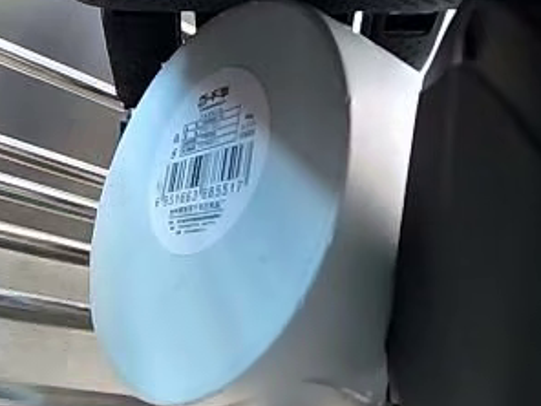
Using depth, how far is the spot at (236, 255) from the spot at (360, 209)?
1.9 cm.
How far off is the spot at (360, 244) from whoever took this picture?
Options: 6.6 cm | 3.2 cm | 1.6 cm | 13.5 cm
6.6 cm
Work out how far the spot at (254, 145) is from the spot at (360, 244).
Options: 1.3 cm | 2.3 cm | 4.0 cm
2.3 cm
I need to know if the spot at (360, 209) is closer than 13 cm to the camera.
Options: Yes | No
Yes
